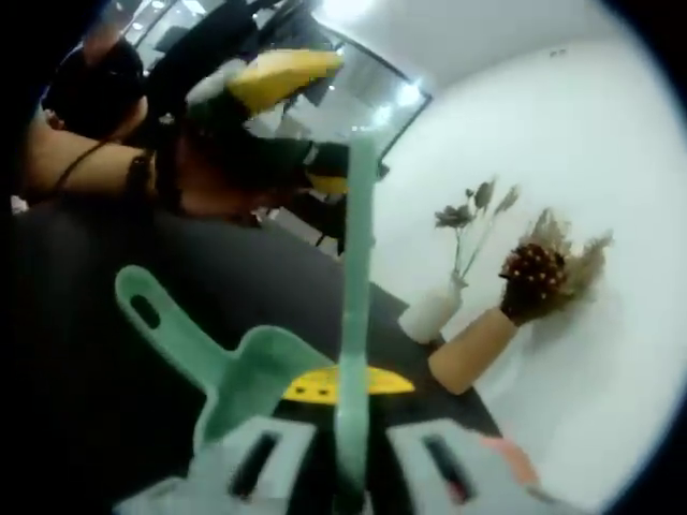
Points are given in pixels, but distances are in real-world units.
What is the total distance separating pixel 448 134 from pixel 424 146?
24.3cm

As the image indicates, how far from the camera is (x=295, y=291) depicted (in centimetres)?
27.1

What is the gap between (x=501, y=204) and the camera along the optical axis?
0.310m

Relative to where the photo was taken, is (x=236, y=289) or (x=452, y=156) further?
(x=452, y=156)

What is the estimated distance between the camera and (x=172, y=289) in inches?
5.44

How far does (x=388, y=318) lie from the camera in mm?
387

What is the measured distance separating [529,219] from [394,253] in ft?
1.947

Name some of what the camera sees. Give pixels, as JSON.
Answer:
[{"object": "green broom handle", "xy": [355, 322]}]

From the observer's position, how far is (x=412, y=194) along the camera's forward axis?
3.655 feet

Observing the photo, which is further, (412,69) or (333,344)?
(412,69)

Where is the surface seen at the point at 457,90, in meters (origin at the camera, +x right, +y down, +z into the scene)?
(0.914, -1.462, 1.394)

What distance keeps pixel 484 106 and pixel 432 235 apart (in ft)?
2.917

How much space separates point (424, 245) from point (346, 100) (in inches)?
77.10

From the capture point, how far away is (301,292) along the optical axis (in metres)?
0.277

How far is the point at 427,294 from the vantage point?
37.7 cm

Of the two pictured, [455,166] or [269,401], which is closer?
[269,401]

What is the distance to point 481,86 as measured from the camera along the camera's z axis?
1.036 m

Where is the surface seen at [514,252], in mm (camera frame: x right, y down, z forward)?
(238, -8, 269)
